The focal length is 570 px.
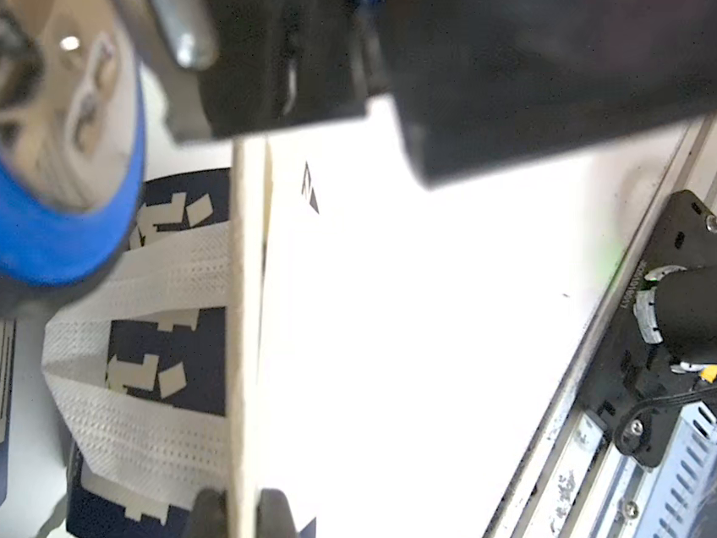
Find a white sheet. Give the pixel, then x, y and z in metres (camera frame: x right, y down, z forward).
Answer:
(414, 354), at (0.032, 0.049, 0.389)

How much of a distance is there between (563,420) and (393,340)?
0.449ft

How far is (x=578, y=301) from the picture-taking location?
458 millimetres

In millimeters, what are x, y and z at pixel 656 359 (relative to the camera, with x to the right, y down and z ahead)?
(203, 56, 462)

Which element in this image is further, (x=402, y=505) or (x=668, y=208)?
(x=668, y=208)

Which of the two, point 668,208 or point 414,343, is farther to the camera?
point 668,208

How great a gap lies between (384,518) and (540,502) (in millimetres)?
114

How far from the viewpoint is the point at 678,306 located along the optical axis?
0.446m

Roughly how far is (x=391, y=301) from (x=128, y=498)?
217mm

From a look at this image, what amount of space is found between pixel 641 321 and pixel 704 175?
159 mm

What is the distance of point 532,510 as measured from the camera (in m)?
0.417

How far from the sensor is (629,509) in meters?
0.442

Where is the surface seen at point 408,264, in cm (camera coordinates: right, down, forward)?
(3.0, -0.5, 39.5)

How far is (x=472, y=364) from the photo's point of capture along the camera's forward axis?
40.9 cm

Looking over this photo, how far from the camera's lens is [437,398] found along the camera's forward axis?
1.287 ft

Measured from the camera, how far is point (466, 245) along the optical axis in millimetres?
418

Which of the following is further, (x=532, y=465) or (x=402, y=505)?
(x=532, y=465)

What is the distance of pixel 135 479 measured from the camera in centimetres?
20.2
